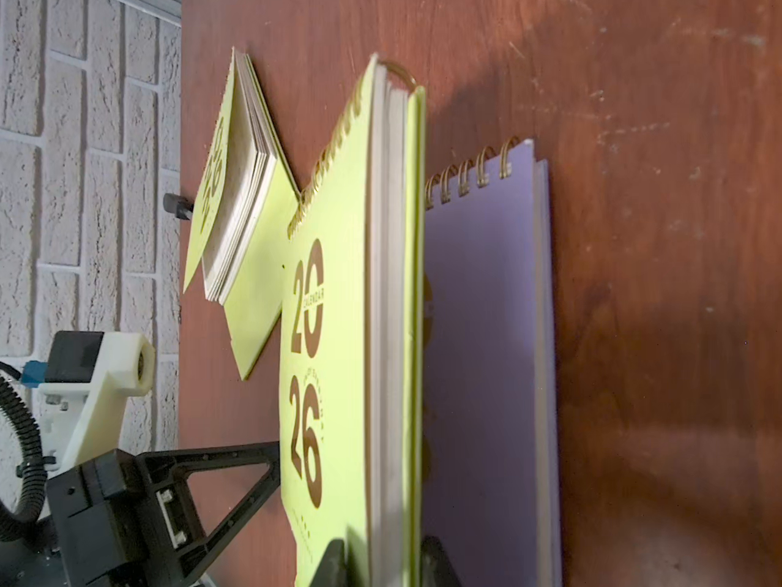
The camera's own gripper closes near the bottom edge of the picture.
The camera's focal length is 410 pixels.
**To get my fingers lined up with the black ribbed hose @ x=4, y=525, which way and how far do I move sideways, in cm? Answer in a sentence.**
Measured left/right from the fingertips, the black ribbed hose @ x=4, y=525 sits 18.1 centimeters left.

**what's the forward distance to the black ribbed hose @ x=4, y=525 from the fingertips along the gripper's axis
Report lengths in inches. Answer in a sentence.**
The approach-axis offset between the TCP and the black ribbed hose @ x=4, y=525 is 2.7 inches.

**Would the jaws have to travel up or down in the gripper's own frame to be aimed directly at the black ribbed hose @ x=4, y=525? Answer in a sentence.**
To aim directly at the black ribbed hose @ x=4, y=525, the end effector must shift, in its own frame, down.

